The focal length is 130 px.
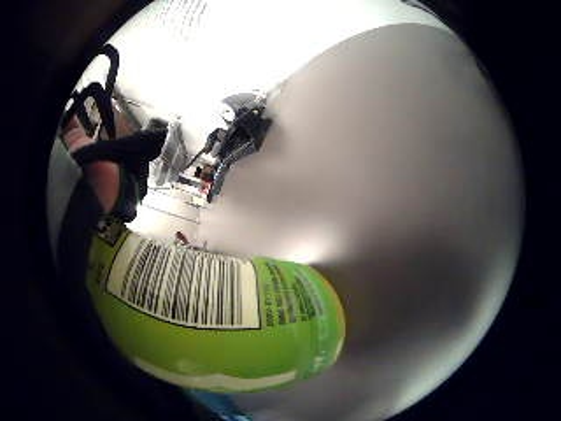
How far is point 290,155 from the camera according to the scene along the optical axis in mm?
140

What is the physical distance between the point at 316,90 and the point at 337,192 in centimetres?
16.3

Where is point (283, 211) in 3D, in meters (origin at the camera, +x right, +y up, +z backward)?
(-0.001, -0.008, -0.121)

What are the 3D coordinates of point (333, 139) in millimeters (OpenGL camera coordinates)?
(41, 52, -99)

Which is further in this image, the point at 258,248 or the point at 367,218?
the point at 258,248

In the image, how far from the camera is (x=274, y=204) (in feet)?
0.45

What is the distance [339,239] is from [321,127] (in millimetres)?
104

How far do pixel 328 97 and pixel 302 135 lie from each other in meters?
0.06

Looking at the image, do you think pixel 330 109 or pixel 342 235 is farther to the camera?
pixel 330 109

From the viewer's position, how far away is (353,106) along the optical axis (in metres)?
0.09

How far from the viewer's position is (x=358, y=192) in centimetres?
7.3

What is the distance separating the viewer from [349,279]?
0.06 metres

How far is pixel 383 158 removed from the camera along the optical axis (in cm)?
6.5

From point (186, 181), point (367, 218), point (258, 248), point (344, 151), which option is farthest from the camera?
point (186, 181)

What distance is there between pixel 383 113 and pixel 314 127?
69mm

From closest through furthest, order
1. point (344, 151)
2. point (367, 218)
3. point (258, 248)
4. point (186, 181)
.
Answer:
point (367, 218) < point (344, 151) < point (258, 248) < point (186, 181)

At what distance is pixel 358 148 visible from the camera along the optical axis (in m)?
0.08

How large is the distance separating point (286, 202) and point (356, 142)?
7.6 centimetres

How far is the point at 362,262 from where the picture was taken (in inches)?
2.31

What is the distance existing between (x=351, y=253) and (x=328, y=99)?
0.16m

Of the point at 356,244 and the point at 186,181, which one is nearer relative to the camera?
the point at 356,244

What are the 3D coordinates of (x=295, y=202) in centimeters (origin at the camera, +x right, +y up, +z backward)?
(0.9, 0.0, -11.2)

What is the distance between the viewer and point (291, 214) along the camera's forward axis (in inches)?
4.36
